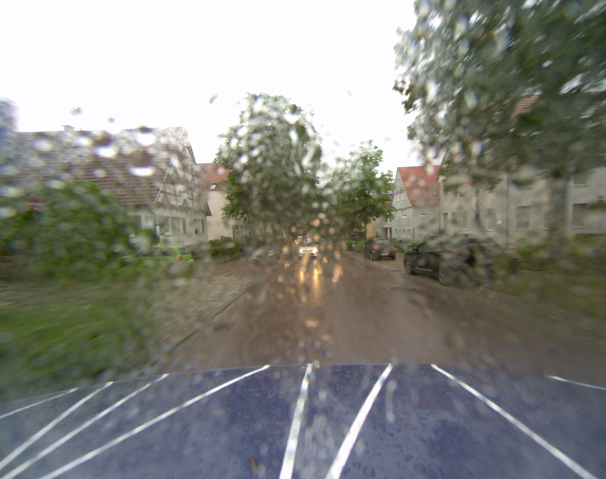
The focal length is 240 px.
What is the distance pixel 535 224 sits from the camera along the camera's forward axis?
50.5 ft

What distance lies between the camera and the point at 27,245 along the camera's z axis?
9.14 m

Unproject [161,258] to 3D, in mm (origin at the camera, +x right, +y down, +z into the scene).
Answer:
(-7201, 958, 12508)

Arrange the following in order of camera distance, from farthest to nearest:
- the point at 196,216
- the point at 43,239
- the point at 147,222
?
the point at 196,216, the point at 147,222, the point at 43,239

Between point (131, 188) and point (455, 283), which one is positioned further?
point (131, 188)

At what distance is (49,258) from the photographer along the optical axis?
8.98 meters

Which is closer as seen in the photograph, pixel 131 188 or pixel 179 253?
pixel 179 253

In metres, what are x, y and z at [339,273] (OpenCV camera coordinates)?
(1.81, 1.68, 11.79)

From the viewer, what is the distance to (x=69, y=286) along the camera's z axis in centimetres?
921

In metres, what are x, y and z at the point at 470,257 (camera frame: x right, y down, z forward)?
(4.79, 0.51, 6.69)

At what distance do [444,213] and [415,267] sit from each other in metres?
17.0

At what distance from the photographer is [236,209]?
72.7ft

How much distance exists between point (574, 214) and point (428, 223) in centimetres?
1383

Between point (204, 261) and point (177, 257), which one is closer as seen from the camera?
point (177, 257)

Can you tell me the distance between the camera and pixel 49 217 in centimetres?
921

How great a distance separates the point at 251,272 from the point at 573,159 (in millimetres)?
12562

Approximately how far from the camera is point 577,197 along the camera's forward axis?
1514 cm

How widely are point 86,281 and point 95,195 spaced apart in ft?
11.4

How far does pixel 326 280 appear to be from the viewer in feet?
32.1

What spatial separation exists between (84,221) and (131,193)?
7338 millimetres

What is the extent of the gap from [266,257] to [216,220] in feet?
60.8

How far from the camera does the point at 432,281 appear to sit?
28.8 feet

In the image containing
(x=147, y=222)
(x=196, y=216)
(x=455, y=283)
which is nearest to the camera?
(x=455, y=283)
